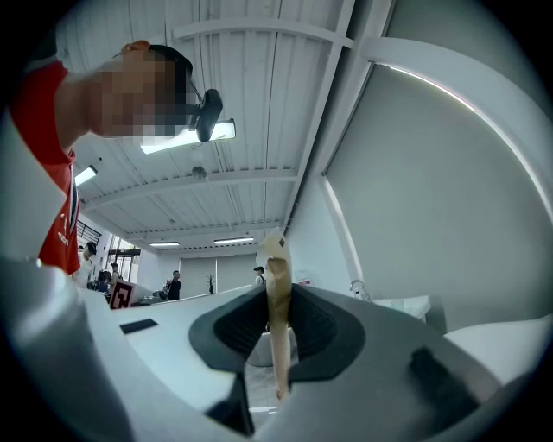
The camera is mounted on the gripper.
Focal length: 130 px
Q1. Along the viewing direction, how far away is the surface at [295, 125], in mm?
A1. 1499 mm

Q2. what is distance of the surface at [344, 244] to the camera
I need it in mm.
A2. 1378 mm

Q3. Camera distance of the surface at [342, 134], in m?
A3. 1.299 m

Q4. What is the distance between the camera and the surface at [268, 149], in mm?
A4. 1791 mm

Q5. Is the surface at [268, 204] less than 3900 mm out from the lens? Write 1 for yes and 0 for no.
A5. 1

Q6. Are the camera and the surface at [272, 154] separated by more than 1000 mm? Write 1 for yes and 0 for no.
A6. 1

